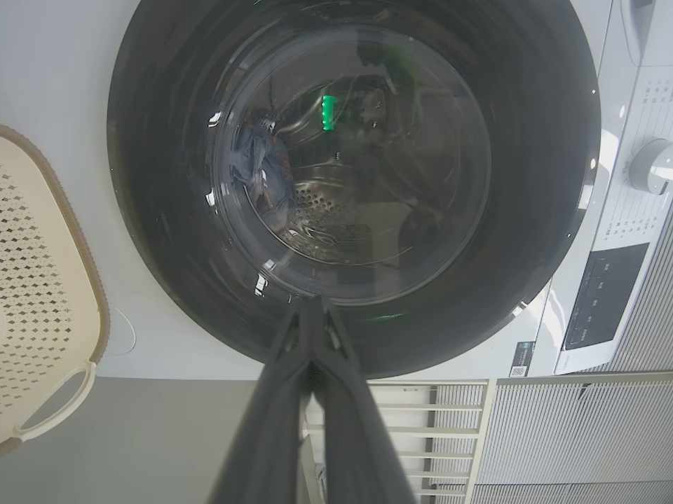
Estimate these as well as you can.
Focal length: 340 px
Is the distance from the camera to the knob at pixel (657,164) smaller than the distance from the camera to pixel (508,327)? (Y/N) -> Y
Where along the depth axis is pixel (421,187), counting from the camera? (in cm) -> Looks like 38.3 centimetres.
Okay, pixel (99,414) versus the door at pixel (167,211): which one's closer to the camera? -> Should be the door at pixel (167,211).
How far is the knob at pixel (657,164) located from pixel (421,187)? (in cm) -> Approximately 24.5 centimetres.
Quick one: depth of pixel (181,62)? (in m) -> I'd say 0.315 metres.
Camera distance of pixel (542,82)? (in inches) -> The camera is 12.0 inches from pixel (542,82).
